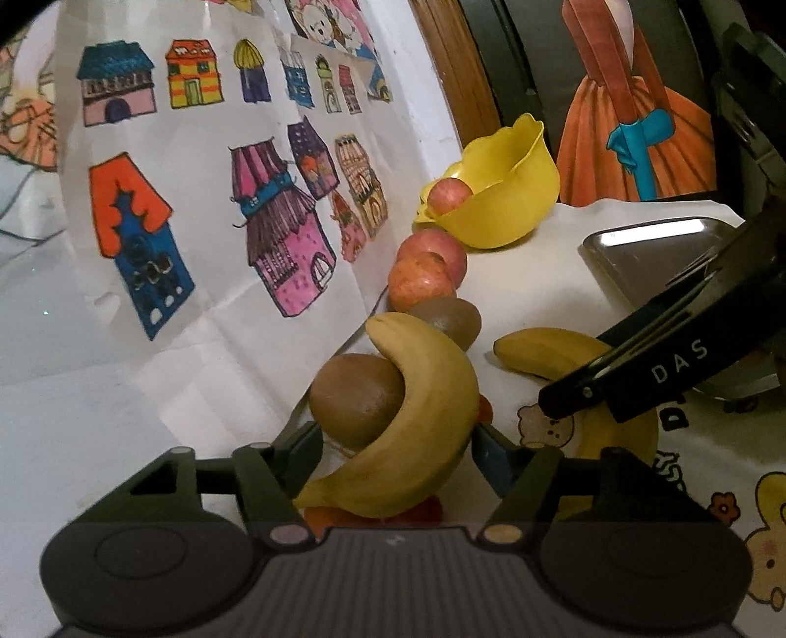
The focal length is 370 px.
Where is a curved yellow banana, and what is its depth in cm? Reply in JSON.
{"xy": [416, 455], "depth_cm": 13.2}
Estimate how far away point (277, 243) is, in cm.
20.6
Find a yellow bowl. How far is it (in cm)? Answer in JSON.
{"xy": [519, 200], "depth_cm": 37.3}
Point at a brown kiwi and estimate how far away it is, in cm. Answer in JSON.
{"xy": [451, 315], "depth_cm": 25.0}
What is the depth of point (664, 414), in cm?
15.7
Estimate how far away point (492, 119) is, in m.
0.516
